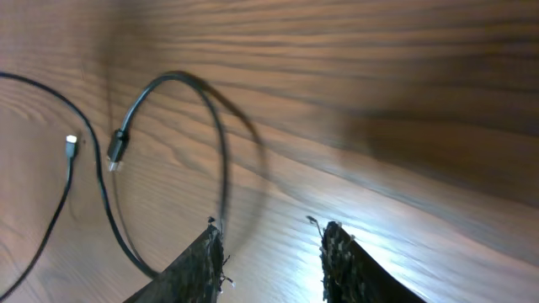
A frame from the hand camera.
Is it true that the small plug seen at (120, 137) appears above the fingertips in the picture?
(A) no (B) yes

B

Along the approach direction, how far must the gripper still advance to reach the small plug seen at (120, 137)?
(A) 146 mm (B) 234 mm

A

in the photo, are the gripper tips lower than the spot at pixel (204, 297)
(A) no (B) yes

A

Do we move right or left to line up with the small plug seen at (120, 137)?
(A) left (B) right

A

